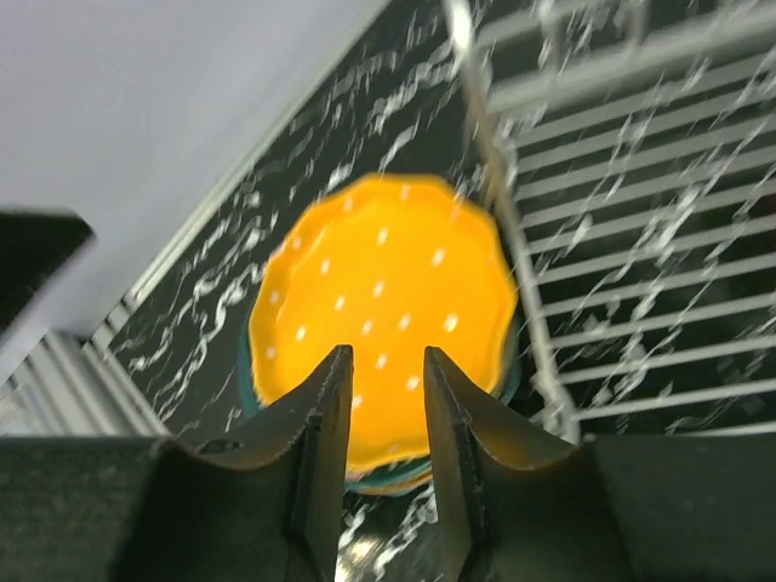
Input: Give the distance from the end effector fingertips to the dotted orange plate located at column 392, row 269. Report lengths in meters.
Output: Around 0.185 m.
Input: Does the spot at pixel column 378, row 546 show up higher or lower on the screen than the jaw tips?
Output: Lower.
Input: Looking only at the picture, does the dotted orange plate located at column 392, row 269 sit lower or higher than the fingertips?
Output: Higher.
